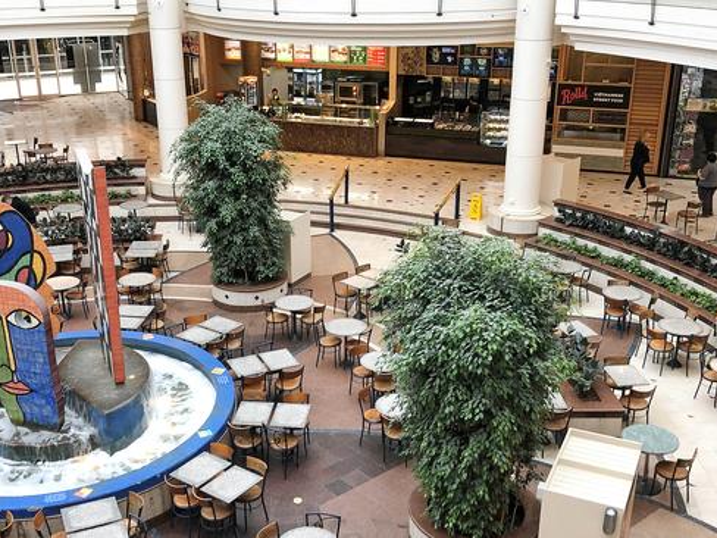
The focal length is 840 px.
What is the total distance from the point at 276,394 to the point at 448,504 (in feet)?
13.7

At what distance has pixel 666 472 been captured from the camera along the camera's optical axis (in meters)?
10.0

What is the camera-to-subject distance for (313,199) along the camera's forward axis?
20847 millimetres

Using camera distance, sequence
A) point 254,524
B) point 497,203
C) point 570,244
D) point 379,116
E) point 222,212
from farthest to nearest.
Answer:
point 379,116 > point 497,203 > point 570,244 > point 222,212 > point 254,524

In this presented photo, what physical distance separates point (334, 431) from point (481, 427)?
3666 mm

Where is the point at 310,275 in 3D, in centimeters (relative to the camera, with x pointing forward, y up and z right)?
(1663, -13, -95)

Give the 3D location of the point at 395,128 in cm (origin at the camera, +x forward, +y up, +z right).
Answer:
(2475, 412, 110)

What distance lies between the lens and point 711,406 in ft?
40.5

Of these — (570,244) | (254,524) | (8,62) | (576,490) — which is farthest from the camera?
(8,62)

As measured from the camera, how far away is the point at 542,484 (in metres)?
7.80

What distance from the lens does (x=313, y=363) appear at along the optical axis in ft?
44.5

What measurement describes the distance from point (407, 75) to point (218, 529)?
59.6ft

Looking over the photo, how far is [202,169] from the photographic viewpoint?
14.6 metres

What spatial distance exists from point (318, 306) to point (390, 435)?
3878 millimetres

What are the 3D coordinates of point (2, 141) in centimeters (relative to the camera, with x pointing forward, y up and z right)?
(2665, 410, -1149)

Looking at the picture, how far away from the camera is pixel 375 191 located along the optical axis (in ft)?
70.5

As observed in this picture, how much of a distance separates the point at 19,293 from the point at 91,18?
12.5 m

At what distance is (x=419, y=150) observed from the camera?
24.7 m

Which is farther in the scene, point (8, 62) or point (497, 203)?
point (8, 62)

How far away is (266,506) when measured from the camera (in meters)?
10.1

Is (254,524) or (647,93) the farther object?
(647,93)

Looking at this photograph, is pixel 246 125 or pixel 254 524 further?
pixel 246 125

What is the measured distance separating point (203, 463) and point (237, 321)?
5.45m
